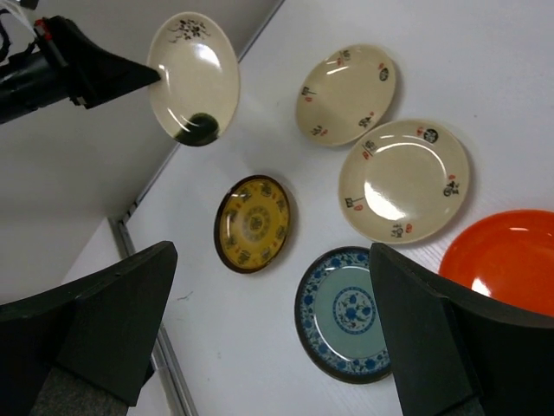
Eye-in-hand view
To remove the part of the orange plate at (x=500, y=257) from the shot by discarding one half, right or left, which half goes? right
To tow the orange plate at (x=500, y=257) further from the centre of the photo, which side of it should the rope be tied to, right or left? right
